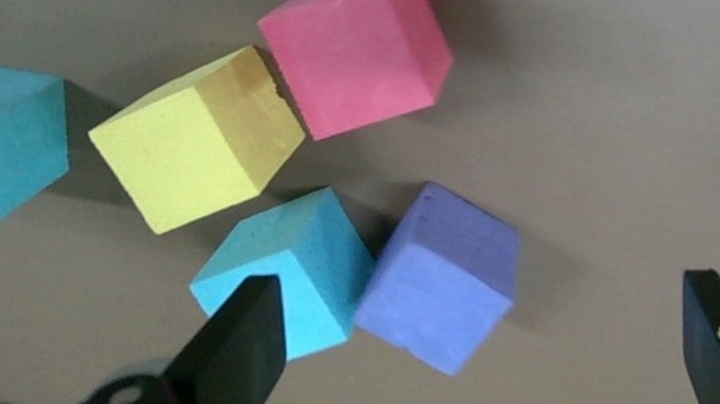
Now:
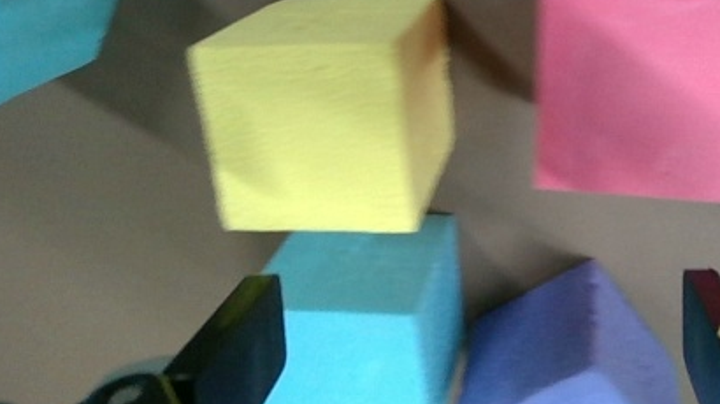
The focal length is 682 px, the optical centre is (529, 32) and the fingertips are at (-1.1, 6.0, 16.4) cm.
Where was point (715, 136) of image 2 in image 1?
[398, 69]
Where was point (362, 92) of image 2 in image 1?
[190, 120]
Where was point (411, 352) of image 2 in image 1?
[300, 272]
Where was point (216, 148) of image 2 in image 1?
[127, 187]
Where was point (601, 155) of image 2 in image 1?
[341, 105]
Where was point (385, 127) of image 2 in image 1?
[212, 136]
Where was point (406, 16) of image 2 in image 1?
[213, 68]
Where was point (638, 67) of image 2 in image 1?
[331, 47]
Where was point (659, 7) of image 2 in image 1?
[326, 8]
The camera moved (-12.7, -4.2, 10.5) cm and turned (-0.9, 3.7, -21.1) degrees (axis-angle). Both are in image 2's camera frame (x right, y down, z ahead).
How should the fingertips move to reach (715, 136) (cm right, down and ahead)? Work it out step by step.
Same point in image 1: (398, 69)
Lens distortion: small
Corrected for the turn = (398, 69) rotated by (0.9, -3.7, 21.1) degrees = (350, 1)
Shift in x = 350 - 715 = -365 px
Pixels from centre = 350 - 529 = -179 px
Depth = (focal length * move right - pixels from centre * move ahead) / shift = (682 * (-12.7) - (-179) * 10.5) / (-365) = (-8661.4 - (-1879.5)) / (-365) = -6781.9 / (-365) = 18.6 cm
Right of the camera = (x - centre x) * depth / focal length = (715 - 529) * 18.6 / 682 = 5.1 cm
Down from the camera = (y - centre y) * depth / focal length = (136 - 32) * 18.6 / 682 = 2.8 cm
From the fingertips = (right, down, depth) - fingertips = (5.1, 2.8, 18.6) - (-1.1, 6.0, 16.4) = (6.2, -3.2, 2.2) cm
Between the fingers? no
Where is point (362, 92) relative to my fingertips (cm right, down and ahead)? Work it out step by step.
Same point in image 1: (190, 120)
Lens distortion: small
Corrected for the turn = (190, 120) rotated by (0.9, -3.7, 21.1) degrees = (127, -28)
Shift in x = 127 - 362 = -235 px
Pixels from centre = 127 - 529 = -402 px
Depth = (focal length * move right - pixels from centre * move ahead) / shift = (682 * (-12.7) - (-402) * 10.5) / (-235) = (-8661.4 - (-4221)) / (-235) = -4440.4 / (-235) = 18.9 cm
Right of the camera = (x - centre x) * depth / focal length = (362 - 529) * 18.9 / 682 = -4.6 cm
Down from the camera = (y - centre y) * depth / focal length = (92 - 32) * 18.9 / 682 = 1.7 cm
From the fingertips = (right, down, depth) - fingertips = (-4.6, 1.7, 18.9) - (-1.1, 6.0, 16.4) = (-3.5, -4.3, 2.5) cm
Between the fingers? no
